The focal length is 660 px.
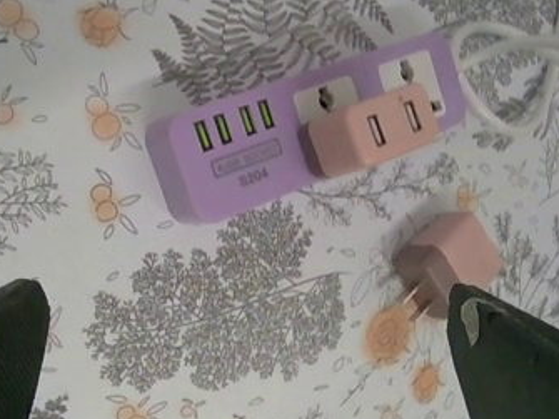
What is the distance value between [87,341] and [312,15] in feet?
0.632

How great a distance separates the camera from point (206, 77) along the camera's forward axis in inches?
12.02

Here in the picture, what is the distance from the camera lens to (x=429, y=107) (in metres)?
0.268

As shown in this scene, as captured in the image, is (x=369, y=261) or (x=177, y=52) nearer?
(x=177, y=52)

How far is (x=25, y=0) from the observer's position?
0.876 ft

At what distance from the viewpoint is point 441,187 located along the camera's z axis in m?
0.372

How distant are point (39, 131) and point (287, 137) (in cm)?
10.7

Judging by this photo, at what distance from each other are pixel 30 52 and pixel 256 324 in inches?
6.30

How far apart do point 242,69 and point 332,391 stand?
168 mm

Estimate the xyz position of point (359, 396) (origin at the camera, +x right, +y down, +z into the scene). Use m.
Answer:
(0.041, 0.098, 0.344)

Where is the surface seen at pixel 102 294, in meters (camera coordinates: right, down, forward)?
(-0.077, 0.037, 0.281)

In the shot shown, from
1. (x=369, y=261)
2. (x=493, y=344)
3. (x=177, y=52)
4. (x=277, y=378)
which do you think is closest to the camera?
(x=493, y=344)

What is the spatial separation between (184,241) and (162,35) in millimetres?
94

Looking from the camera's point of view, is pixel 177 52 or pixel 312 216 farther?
pixel 312 216

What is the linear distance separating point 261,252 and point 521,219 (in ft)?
0.578

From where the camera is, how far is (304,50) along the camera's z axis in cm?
33.1

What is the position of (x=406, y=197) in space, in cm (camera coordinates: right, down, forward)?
(6.8, -0.6, 36.0)

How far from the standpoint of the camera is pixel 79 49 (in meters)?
0.277

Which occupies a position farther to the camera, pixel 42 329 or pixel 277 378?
pixel 277 378

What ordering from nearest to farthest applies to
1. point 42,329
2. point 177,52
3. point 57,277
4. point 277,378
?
point 42,329 < point 57,277 < point 177,52 < point 277,378

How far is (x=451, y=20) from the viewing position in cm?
37.8

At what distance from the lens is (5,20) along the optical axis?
263 millimetres

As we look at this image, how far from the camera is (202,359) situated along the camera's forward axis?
30.2cm
